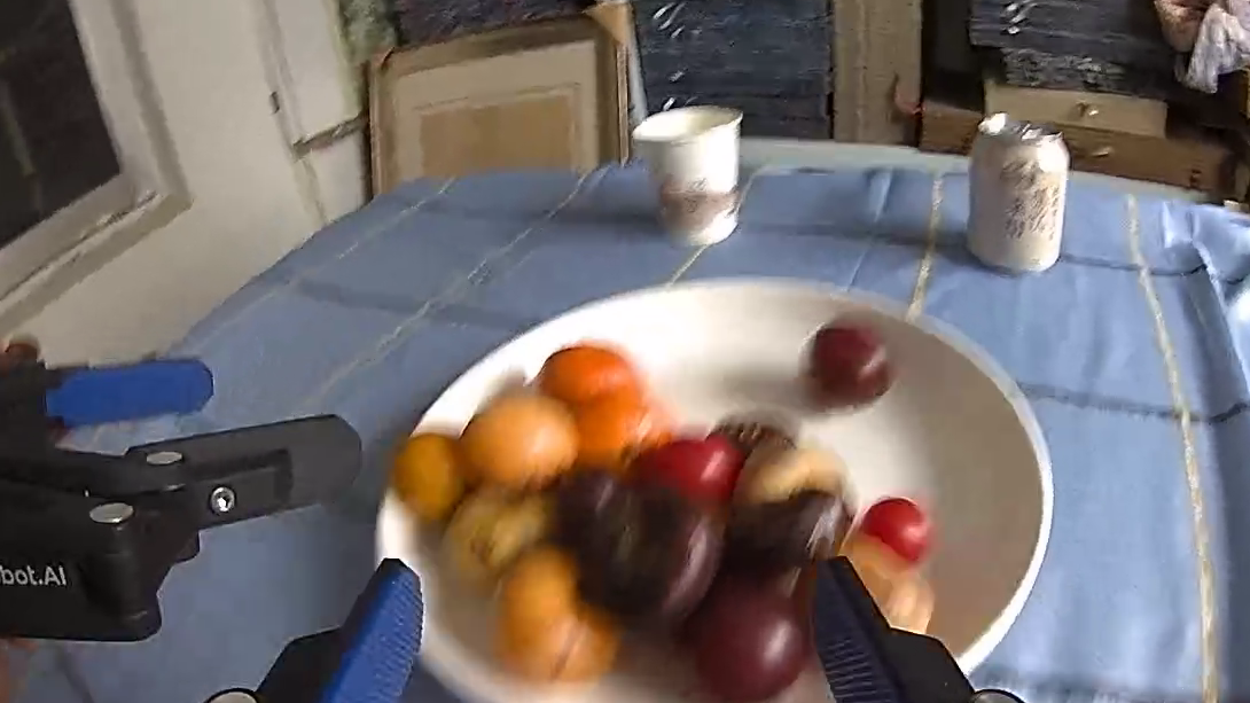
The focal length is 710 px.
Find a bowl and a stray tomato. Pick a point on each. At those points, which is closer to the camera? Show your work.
Bowl: at (955, 437), depth ≈ 26.6 cm
Stray tomato: at (701, 468), depth ≈ 23.9 cm
Comparison: 23.9 < 26.6
Closer to the camera: stray tomato
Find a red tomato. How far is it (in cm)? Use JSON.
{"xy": [898, 525], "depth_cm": 21.4}
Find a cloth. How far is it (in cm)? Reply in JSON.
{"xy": [1190, 530], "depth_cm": 21.6}
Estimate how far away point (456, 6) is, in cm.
143.5
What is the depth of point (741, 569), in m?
0.197
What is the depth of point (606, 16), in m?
1.204
